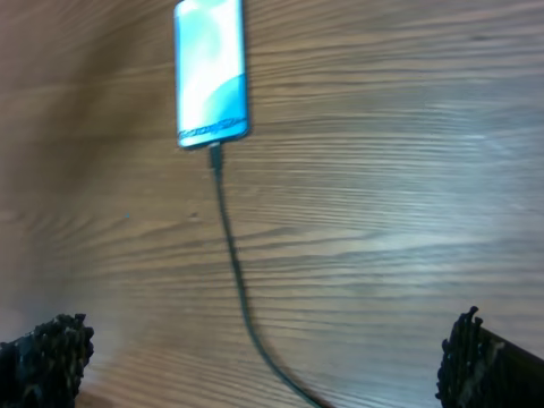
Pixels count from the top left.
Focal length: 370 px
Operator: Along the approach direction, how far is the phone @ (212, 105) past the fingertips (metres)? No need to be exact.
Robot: 0.28
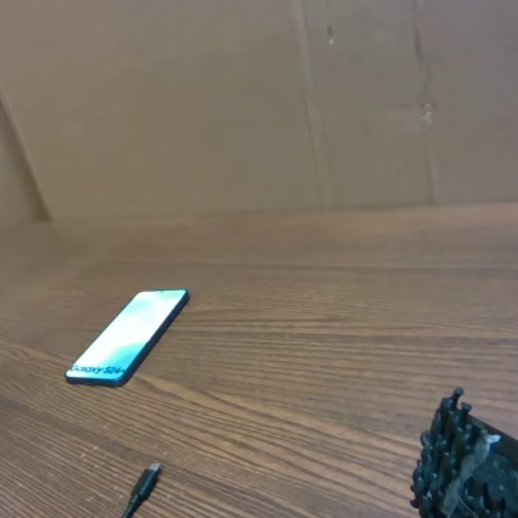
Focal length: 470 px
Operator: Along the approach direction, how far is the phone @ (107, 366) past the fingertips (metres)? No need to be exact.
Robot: 0.30
